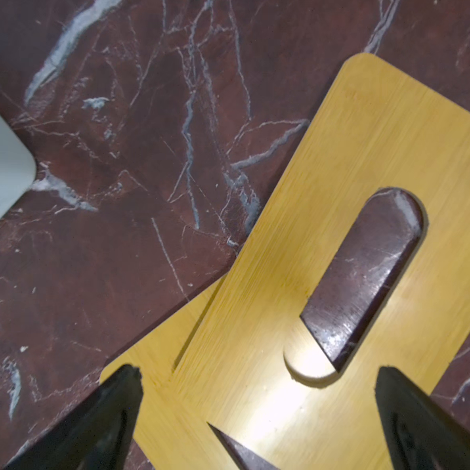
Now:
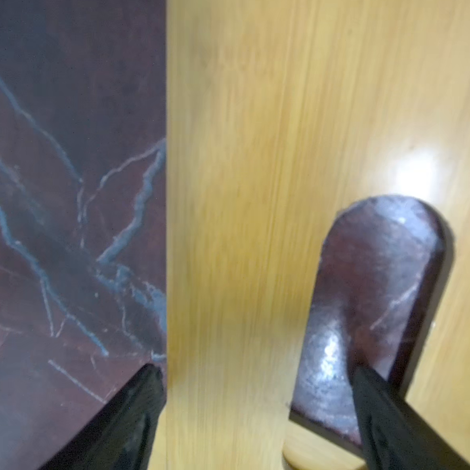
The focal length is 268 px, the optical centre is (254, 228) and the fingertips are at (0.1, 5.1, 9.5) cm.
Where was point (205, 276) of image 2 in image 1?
[298, 193]
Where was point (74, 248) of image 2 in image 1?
[221, 152]
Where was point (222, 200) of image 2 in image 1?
[326, 157]
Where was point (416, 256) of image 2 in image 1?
[406, 234]
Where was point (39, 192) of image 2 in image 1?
[222, 113]
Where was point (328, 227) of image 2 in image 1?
[372, 193]
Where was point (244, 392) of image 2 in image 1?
[284, 277]
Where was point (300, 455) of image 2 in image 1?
[295, 352]
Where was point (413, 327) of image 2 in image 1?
[392, 277]
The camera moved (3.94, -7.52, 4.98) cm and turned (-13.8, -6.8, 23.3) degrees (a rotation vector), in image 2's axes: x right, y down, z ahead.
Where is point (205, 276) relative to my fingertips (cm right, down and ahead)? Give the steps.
In image 1: (298, 193)
Lens distortion: small
With the camera's turn undone = (298, 193) rotated by (13.8, 6.8, -23.3) degrees = (302, 101)
Shift in y = 101 − 276 = -175 px
Pixels from centre = 101 − 228 = -127 px
Depth = (focal length × move down − pixels from centre × move ahead) / shift = (268 × (-7.52) − (-127) × 4.98) / (-175) = (-2015.36 − (-632.46)) / (-175) = -1382.9 / (-175) = 7.9 cm
Right of the camera = (x − centre x) × depth / focal length = (205 − 254) × 7.9 / 268 = -1.4 cm
Down from the camera = (y − centre y) × depth / focal length = (276 − 228) × 7.9 / 268 = 1.4 cm
Offset = (right, down, depth) − fingertips = (-1.4, 1.4, 7.9) − (0.1, 5.1, 9.5) = (-1.5, -3.7, -1.6) cm
Between the fingers? no
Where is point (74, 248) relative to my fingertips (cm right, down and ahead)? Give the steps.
In image 1: (221, 152)
Lens distortion: small
With the camera's turn undone = (221, 152) rotated by (13.8, 6.8, -23.3) degrees = (207, 94)
Shift in y = 94 − 248 = -154 px
Pixels from centre = 94 − 228 = -134 px
Depth = (focal length × move down − pixels from centre × move ahead) / shift = (268 × (-7.52) − (-134) × 4.98) / (-154) = (-2015.36 − (-667.32)) / (-154) = -1348.04 / (-154) = 8.8 cm
Right of the camera = (x − centre x) × depth / focal length = (74 − 254) × 8.8 / 268 = -5.9 cm
Down from the camera = (y − centre y) × depth / focal length = (248 − 228) × 8.8 / 268 = 0.7 cm
Offset = (right, down, depth) − fingertips = (-5.9, 0.7, 8.8) − (0.1, 5.1, 9.5) = (-6.0, -4.4, -0.7) cm
Between the fingers? no
